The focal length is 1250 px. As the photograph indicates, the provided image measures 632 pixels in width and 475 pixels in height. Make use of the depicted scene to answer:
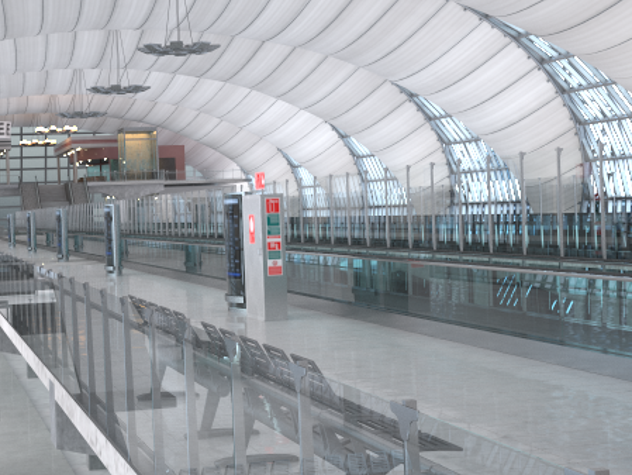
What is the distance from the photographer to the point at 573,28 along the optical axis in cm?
5419

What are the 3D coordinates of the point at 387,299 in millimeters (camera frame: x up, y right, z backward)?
(-822, 948, -16687)

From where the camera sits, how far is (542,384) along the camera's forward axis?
35.8ft

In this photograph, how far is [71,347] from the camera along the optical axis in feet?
35.8

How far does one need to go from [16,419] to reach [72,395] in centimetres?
3105

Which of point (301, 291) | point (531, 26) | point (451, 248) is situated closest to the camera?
point (451, 248)

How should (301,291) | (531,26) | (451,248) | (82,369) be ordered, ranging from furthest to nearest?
(531,26) → (301,291) → (451,248) → (82,369)

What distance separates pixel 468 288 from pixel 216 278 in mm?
12447

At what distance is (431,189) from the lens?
1891cm

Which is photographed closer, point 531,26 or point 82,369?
point 82,369

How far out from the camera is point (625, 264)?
1337 centimetres

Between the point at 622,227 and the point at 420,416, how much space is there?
36.6 feet

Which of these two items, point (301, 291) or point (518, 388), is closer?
point (518, 388)

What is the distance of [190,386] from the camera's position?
6013mm

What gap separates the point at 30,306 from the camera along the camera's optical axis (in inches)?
590

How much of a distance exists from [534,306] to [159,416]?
665 centimetres

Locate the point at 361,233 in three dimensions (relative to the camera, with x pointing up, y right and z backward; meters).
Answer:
(0.08, 0.79, -22.06)

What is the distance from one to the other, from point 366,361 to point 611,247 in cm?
331

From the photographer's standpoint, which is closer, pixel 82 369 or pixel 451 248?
pixel 82 369

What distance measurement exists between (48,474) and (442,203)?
17.2m

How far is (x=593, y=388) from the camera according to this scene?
10569 millimetres

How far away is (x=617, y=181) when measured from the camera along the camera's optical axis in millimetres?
14010

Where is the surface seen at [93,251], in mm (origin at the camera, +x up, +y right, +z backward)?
(-511, -8058, -44873)
